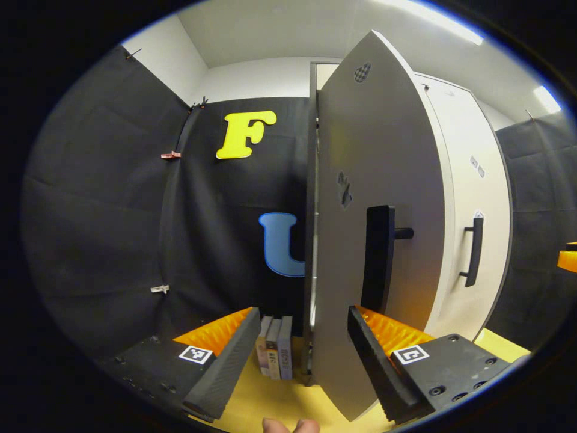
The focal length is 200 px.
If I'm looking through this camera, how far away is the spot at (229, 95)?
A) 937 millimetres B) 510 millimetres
A
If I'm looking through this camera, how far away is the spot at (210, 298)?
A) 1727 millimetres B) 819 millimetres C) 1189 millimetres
B
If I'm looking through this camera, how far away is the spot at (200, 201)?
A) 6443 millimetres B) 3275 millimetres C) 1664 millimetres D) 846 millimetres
D
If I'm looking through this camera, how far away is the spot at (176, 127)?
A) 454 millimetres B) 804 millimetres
B
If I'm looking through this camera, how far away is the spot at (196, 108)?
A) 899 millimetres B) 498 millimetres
A
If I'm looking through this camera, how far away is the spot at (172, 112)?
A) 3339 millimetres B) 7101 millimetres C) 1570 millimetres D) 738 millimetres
D
